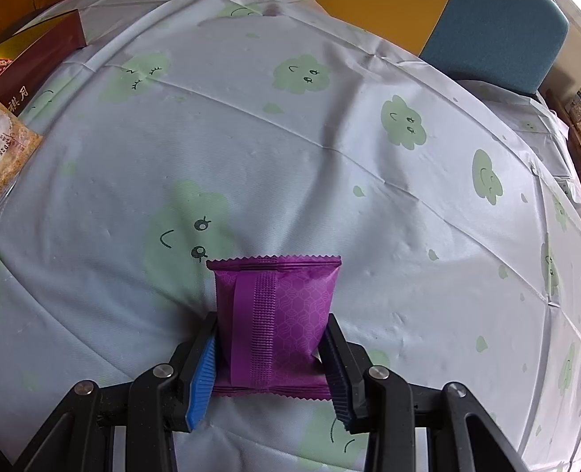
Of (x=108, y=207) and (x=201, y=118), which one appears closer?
(x=108, y=207)

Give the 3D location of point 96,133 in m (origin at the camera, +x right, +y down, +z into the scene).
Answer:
(-0.126, -0.070, 0.137)

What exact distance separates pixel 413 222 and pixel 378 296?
0.056 meters

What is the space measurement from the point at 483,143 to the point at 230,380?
0.306 m

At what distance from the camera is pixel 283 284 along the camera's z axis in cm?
9.9

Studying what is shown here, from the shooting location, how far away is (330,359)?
88 mm

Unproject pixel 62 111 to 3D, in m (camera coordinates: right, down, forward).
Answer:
(-0.172, -0.100, 0.138)

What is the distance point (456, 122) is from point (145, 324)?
0.306m

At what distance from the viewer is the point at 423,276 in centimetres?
14.8

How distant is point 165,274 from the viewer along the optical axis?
11.8 cm

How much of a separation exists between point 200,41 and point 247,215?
0.184m

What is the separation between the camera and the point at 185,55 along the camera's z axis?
7.10 inches

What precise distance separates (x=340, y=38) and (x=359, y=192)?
8.03 inches

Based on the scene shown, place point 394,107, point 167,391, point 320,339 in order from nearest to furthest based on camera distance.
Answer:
point 167,391
point 320,339
point 394,107

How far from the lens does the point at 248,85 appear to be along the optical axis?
0.584 ft

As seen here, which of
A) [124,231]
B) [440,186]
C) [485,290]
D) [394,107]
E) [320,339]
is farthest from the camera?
[394,107]

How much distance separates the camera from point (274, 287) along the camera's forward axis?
98 mm

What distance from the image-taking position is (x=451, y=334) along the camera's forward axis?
137 millimetres

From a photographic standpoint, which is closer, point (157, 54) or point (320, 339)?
point (320, 339)

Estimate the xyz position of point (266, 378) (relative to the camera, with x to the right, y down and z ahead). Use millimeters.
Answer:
(-8, 52, 89)

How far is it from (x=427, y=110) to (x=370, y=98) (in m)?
0.066

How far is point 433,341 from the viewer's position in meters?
0.133
